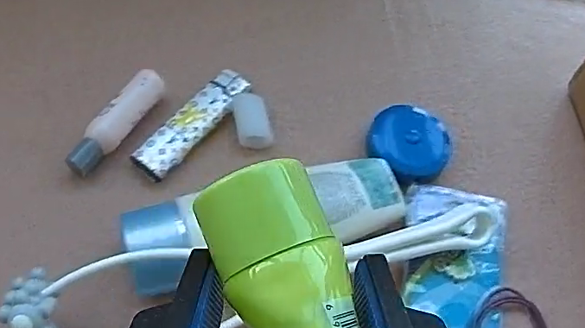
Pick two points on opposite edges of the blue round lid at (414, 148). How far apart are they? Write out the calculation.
Real size ~ 5.2 cm
Edges: (377, 113), (442, 173)
Apparent size = sqrt((442 - 377)**2 + (173 - 113)**2) = 88 px
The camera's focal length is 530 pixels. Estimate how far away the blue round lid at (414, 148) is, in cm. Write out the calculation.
Distance = focal length * real size / apparent size = 530 * 5.2 / 88 = 31.3 cm
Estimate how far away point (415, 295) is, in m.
0.26
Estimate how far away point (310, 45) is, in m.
0.36
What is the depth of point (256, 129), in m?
0.30
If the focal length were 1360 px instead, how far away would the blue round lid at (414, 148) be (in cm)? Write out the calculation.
Distance = focal length * real size / apparent size = 1360 * 5.2 / 88 = 80.4 cm
